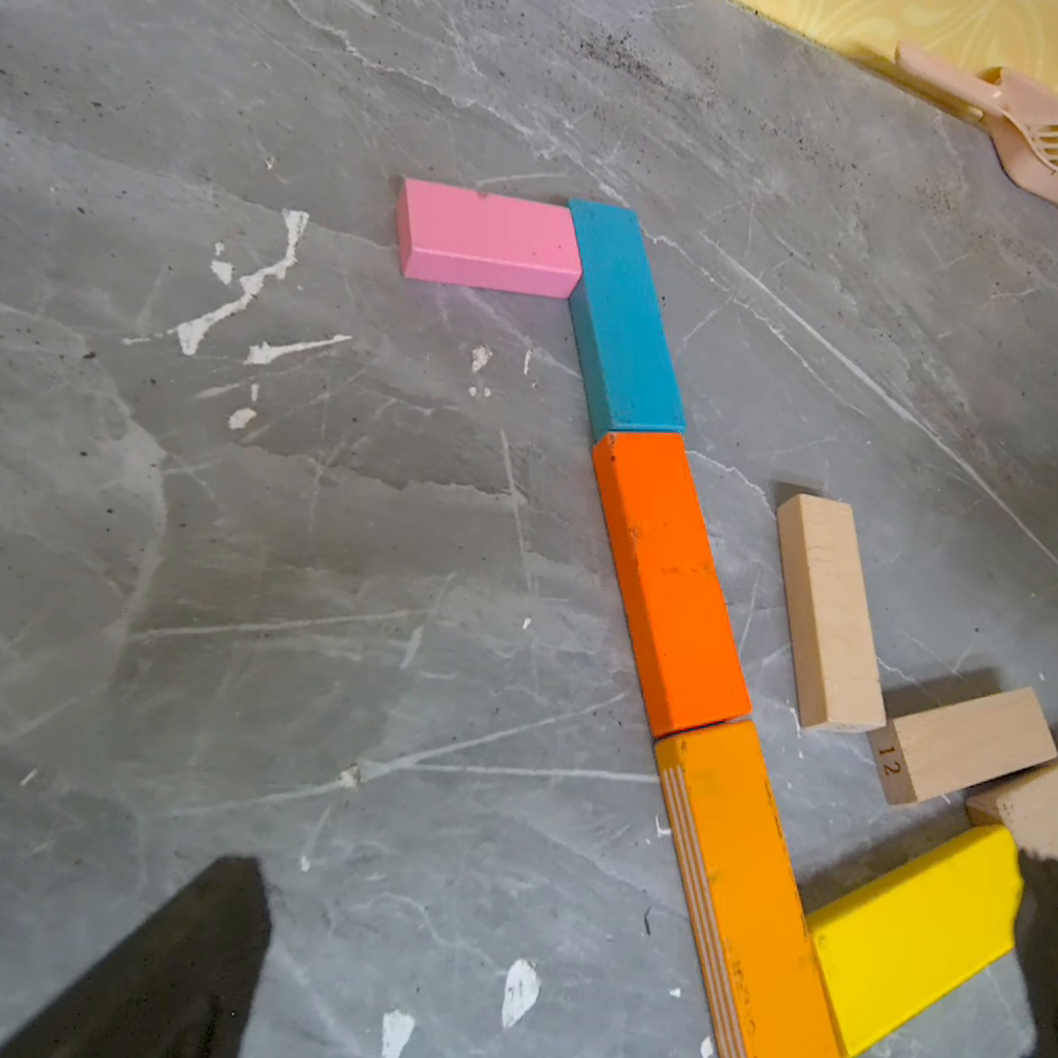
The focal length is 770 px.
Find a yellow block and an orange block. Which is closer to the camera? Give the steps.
Yellow block: at (907, 934), depth ≈ 22.4 cm
Orange block: at (753, 949), depth ≈ 20.3 cm
Compare the depths: 20.3 < 22.4
Closer: orange block
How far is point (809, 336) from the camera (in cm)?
33.7
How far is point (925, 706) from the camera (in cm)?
28.4
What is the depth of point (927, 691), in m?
0.287
